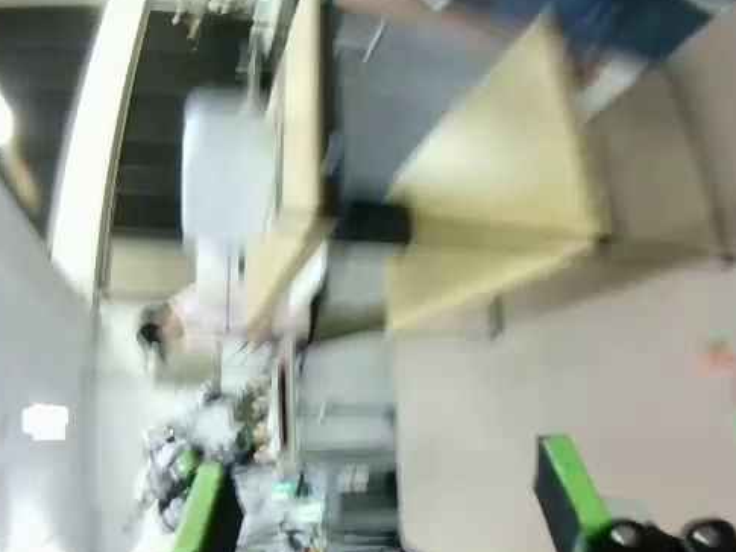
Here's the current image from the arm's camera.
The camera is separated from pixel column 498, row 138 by 44 centimetres.
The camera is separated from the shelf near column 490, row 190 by 45 centimetres.
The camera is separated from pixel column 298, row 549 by 239 centimetres.
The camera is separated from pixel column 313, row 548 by 221 centimetres.
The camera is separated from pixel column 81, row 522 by 458 centimetres.
